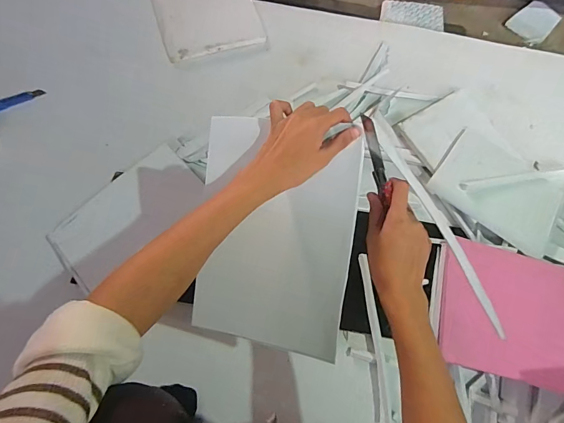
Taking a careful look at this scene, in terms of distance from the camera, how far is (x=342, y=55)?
33.46 inches

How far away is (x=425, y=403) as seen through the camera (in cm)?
34.2

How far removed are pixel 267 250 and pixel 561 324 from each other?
0.547 meters

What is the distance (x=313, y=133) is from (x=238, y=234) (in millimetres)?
154

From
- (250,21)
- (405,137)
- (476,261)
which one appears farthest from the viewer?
(250,21)

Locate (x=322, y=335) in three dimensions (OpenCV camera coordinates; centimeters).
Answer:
(4.6, 14.3, 40.9)

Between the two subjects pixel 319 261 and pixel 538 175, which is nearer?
pixel 319 261

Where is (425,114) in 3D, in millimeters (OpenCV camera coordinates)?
(306, -207, 763)

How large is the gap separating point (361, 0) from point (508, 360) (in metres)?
0.949

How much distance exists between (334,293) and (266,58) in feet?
2.090

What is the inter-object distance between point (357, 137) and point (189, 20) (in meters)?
0.646

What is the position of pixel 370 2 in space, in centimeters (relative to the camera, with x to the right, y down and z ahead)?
(24.9, -58.8, 100.5)

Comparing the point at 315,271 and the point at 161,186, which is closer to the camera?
the point at 315,271

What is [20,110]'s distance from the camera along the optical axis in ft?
2.596

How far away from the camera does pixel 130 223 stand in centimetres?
66.6

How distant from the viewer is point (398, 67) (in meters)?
0.836

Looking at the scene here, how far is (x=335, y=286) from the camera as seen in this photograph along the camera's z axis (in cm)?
40.4

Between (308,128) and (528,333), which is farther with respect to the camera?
(528,333)

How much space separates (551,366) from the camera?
589 millimetres

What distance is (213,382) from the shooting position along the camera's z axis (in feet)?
1.925

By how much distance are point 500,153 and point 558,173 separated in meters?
0.123

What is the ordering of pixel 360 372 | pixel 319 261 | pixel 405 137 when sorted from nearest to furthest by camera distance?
1. pixel 319 261
2. pixel 360 372
3. pixel 405 137

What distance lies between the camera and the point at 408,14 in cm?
95.7
